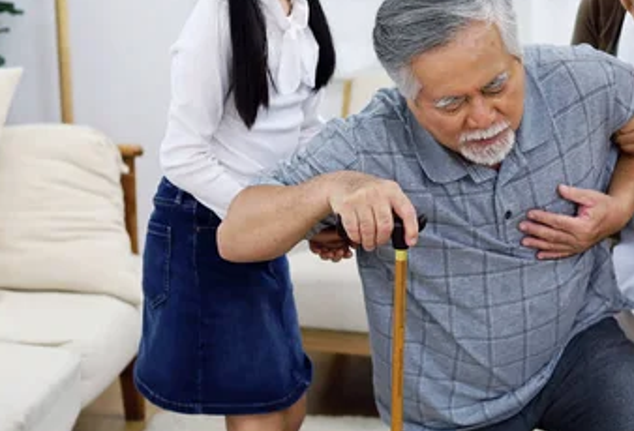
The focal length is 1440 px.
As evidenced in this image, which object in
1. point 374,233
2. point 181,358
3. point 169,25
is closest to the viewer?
point 374,233

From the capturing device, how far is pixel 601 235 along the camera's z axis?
7.39 ft

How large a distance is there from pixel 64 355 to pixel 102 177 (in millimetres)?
668

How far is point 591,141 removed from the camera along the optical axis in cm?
226

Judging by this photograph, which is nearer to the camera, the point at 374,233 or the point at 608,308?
the point at 374,233

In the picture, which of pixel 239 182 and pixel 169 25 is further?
pixel 169 25

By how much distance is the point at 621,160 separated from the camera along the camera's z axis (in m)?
2.31

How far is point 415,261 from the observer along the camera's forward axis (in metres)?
2.24

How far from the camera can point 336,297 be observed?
339 centimetres

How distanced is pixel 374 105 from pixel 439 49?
0.84 feet

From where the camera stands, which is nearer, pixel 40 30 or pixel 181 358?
pixel 181 358

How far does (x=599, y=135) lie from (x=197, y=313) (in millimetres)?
696

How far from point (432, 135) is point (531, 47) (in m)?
0.26

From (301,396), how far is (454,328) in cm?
29

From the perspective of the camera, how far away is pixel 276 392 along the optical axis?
2.30 m

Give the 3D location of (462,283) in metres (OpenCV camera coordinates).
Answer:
(0.23, 0.11, 2.25)

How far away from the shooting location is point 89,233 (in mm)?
3263

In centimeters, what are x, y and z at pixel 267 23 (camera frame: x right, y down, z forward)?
(-8, -30, 222)

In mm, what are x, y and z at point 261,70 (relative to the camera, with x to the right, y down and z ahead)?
(-83, -219, 2175)

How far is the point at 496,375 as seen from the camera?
90.6 inches

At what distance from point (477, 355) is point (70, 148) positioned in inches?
54.9

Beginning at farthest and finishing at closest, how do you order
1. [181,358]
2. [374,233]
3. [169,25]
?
[169,25] > [181,358] > [374,233]

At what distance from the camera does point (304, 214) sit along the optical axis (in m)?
2.05
